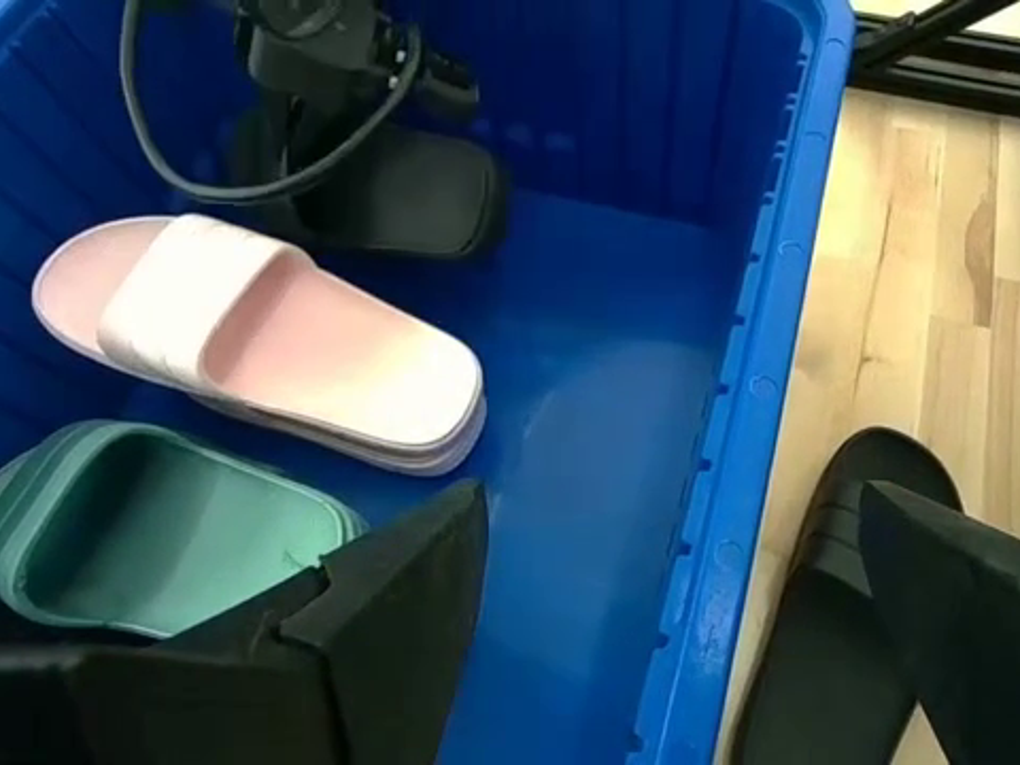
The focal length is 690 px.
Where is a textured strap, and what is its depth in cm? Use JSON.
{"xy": [209, 256], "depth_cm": 38.0}
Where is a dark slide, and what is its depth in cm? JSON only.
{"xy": [831, 693], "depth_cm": 36.6}
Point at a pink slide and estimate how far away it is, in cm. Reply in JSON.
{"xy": [190, 300], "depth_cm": 36.5}
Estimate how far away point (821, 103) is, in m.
0.32
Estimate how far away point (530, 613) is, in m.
0.41
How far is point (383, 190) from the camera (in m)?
0.42
